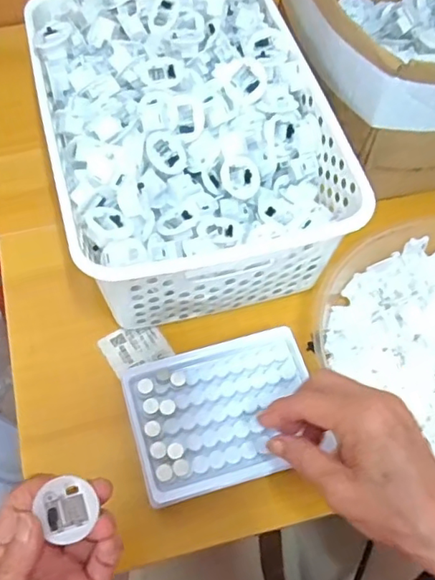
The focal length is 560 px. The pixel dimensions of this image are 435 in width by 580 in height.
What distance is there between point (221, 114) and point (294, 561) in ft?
1.286

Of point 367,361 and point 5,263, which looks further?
point 5,263

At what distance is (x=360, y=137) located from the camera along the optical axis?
467 millimetres

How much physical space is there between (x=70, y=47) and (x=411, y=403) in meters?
0.382

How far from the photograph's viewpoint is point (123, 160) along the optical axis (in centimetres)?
39.3

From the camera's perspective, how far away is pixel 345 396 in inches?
12.25

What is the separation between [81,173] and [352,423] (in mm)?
250

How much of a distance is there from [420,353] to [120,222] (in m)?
0.251

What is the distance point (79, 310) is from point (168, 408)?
13.3 cm

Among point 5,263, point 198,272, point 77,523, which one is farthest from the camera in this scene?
point 5,263

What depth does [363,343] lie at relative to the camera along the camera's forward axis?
44.1cm

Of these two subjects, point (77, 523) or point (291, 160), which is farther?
point (291, 160)

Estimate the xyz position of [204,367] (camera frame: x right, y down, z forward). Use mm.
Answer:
(-10, 57, 408)

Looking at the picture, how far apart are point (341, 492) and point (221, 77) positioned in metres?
0.324

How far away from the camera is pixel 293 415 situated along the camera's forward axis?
0.326m

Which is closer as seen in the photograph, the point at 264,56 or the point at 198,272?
the point at 198,272

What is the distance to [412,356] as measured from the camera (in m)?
0.438

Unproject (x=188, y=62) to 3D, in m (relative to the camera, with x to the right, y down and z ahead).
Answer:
(-0.023, -0.178, 0.449)

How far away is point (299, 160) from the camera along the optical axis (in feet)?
1.504

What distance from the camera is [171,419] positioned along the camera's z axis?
387 mm

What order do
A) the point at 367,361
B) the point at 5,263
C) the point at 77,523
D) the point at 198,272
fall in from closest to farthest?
1. the point at 77,523
2. the point at 198,272
3. the point at 367,361
4. the point at 5,263

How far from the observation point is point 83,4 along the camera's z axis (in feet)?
1.629

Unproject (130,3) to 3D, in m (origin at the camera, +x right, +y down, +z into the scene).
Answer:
(-0.074, -0.240, 0.481)
